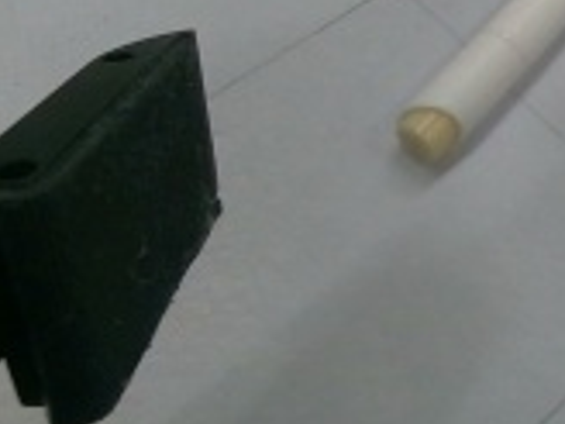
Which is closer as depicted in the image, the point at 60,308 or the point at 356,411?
the point at 60,308

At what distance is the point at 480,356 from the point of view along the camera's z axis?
13.2cm

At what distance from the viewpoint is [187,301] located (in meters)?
0.15

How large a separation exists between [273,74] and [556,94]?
6.1cm

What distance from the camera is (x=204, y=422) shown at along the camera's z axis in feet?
0.44

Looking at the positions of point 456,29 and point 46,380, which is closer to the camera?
point 46,380

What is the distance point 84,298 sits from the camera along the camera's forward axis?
8.0cm

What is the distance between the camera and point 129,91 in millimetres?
89

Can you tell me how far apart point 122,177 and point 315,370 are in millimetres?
64

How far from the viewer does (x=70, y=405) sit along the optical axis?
0.08m

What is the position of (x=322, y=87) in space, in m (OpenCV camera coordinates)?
(0.009, -0.027, 0.161)

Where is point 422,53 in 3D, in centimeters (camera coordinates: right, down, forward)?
(3.1, -3.5, 16.1)

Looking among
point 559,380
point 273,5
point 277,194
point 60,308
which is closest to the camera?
point 60,308

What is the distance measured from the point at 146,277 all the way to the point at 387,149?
0.243ft

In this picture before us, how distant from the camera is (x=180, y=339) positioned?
142 millimetres

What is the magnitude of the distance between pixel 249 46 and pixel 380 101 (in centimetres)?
3.3

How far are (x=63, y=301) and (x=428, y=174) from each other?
0.287 feet

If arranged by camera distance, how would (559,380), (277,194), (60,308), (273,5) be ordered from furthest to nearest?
(273,5), (277,194), (559,380), (60,308)

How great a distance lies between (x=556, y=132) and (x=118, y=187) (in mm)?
98

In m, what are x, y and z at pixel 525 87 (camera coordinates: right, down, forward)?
(0.052, -0.027, 0.154)

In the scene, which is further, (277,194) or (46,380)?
(277,194)

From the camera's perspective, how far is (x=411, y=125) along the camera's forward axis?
0.469ft

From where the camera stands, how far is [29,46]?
177mm
